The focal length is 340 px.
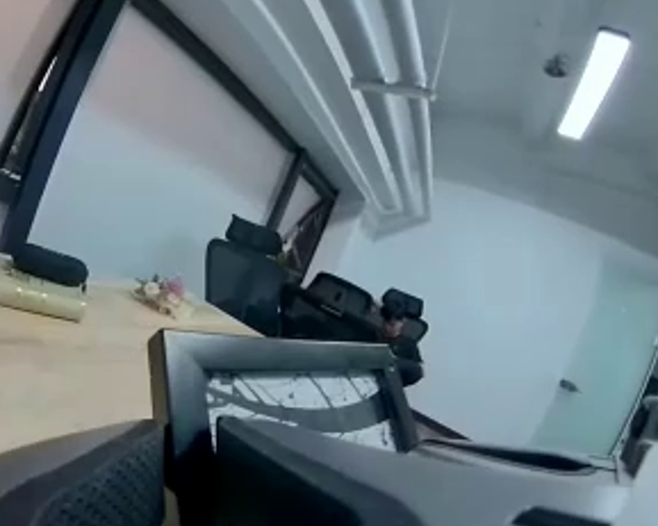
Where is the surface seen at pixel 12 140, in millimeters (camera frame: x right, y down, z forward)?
(-1031, -446, 790)

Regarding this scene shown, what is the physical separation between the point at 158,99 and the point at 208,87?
0.33 meters

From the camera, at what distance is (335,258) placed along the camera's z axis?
10.848ft

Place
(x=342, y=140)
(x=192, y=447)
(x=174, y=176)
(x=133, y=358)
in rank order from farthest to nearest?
(x=342, y=140) → (x=174, y=176) → (x=133, y=358) → (x=192, y=447)

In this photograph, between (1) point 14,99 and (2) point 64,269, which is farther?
(1) point 14,99

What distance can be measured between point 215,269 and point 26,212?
0.88m

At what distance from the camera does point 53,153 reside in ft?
2.70

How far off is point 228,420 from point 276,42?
5.423 ft

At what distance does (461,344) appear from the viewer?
3.83m

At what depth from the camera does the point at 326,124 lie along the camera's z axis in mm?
2093

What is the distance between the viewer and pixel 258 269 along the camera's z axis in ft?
5.73

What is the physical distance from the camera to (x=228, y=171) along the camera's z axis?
1.89 meters

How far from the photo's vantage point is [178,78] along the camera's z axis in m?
1.33

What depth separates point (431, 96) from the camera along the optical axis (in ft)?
5.32

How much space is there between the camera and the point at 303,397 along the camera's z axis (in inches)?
5.46

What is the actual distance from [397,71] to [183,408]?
70.34 inches

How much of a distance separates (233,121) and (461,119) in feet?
10.78

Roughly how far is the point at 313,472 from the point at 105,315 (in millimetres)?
729

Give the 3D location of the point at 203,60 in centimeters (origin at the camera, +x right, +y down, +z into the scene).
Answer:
(-51.3, -95.1, 138.1)

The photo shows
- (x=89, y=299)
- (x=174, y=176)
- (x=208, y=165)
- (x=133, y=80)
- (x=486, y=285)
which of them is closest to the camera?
(x=89, y=299)

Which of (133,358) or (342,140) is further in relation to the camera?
(342,140)

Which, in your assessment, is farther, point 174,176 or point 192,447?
point 174,176

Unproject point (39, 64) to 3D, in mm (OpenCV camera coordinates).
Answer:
(-919, -714, 787)
